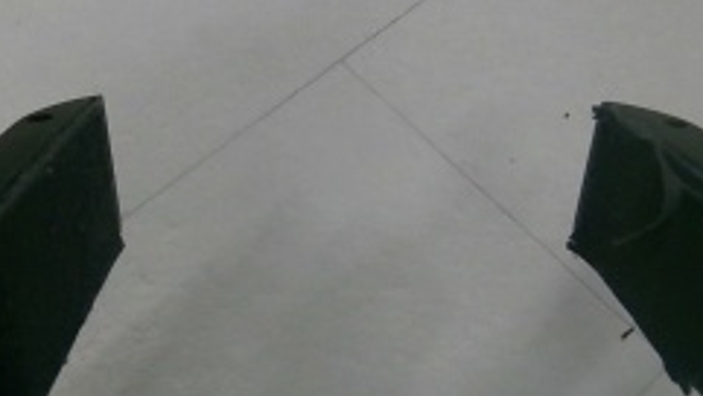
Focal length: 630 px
How far into the scene is the surface at (258, 10), counting from the camera (inches)?
about 6.0 in
how far apart the surface at (561, 315) and the surface at (109, 237)
(Unit: inches)
about 3.3 in
ok so the surface at (109, 237) and the surface at (348, 327), which one is further away from the camera in this shot
the surface at (348, 327)
From the viewpoint of this shot, is the surface at (156, 103) under 13 in away? Reply YES or NO.
YES
